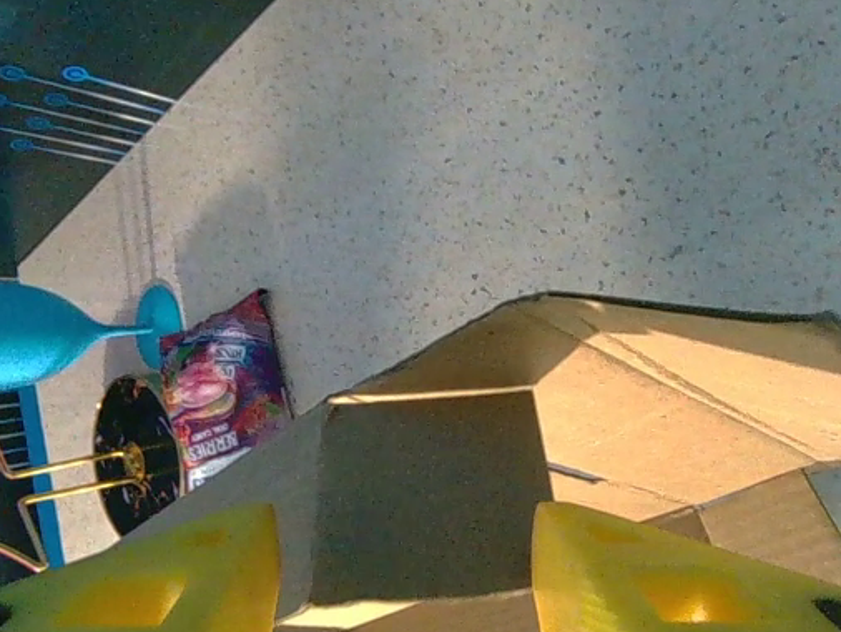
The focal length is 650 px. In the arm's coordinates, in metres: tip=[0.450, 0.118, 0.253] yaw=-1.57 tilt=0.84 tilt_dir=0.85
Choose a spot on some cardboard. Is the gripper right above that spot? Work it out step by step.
Cardboard: at (688, 421)
Spot straight below the gripper: (452, 517)
Error right in the picture ≈ 0.016 m
Error up in the picture ≈ 0.009 m
Picture right, in the arm's axes = (cos(yaw), sin(yaw)) = (cos(-1.57), sin(-1.57)) = (0.001, -1.000)
Picture up, in the arm's axes = (-sin(yaw), cos(yaw)) = (1.000, 0.001)
Move = error right × picture right + error up × picture up = 0.016 × (0.001, -1.000) + 0.009 × (1.000, 0.001) = (0.009, -0.016) m
Target = tip + move = (0.450, 0.118) + (0.009, -0.016) = (0.459, 0.102) m
Length of the move = √(0.009² + (-0.016)²) = 0.018 m
Lined up (within 0.02 m)? 0.018 < 0.02, so yes
